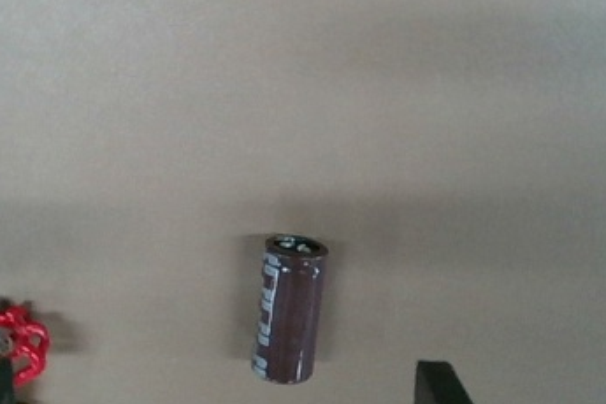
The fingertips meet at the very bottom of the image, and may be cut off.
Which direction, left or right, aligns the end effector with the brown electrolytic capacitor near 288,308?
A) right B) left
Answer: A) right
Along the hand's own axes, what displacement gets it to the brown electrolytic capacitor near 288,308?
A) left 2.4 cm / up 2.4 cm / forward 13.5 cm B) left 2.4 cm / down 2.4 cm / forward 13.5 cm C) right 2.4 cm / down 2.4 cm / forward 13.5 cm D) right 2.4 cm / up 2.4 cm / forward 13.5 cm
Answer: C) right 2.4 cm / down 2.4 cm / forward 13.5 cm
